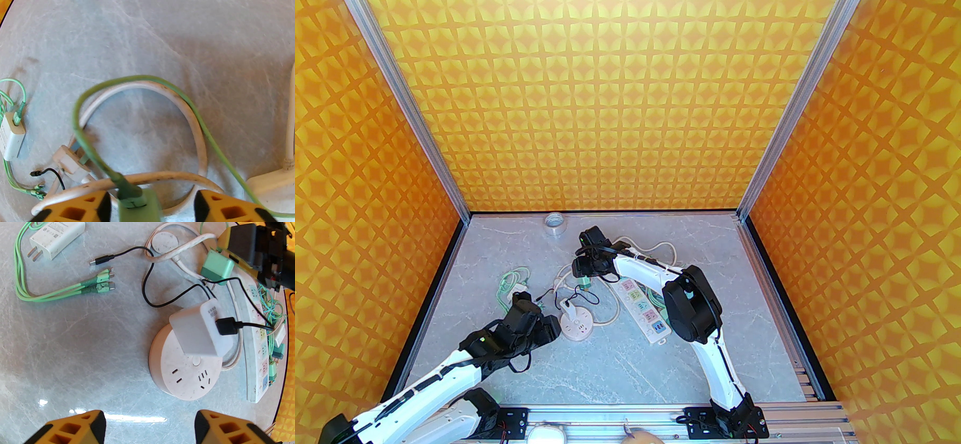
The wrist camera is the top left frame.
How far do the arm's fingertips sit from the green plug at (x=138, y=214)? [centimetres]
1.9 centimetres
